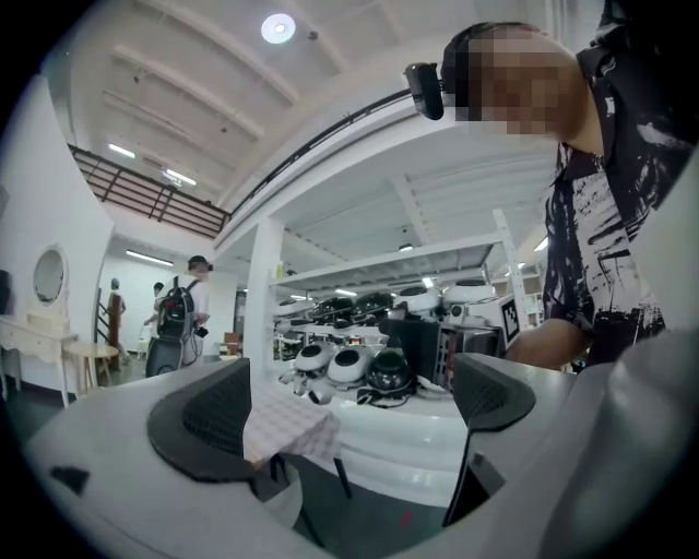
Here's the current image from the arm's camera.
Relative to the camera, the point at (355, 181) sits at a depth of 138 centimeters.
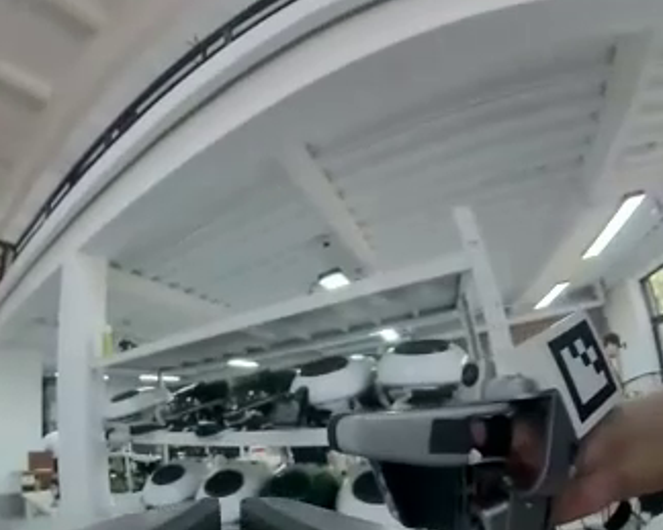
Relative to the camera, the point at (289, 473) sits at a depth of 99 centimeters.
